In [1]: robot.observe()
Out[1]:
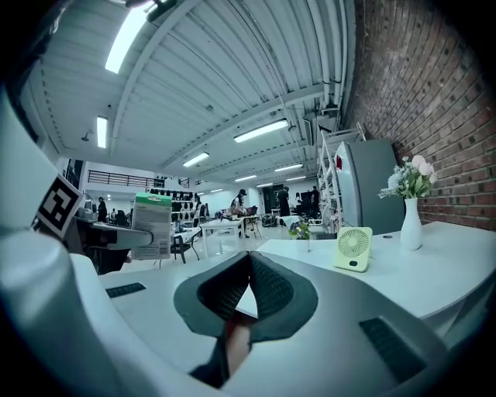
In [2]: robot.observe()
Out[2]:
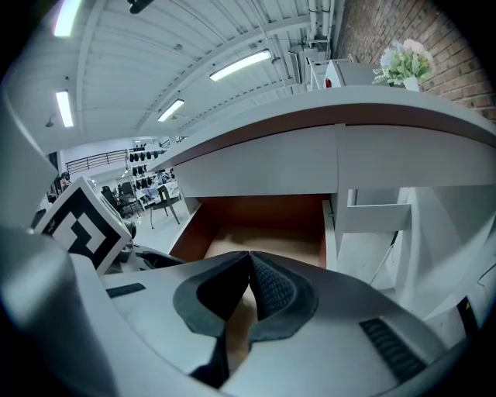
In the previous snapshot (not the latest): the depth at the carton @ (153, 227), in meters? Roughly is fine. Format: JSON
{"estimate_m": 0.2}

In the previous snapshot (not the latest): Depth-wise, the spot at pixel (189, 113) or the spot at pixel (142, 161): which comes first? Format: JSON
{"estimate": "spot at pixel (189, 113)"}

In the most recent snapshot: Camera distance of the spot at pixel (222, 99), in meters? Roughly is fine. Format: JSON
{"estimate_m": 3.0}

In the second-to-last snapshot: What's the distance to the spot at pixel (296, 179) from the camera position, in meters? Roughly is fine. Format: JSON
{"estimate_m": 4.3}

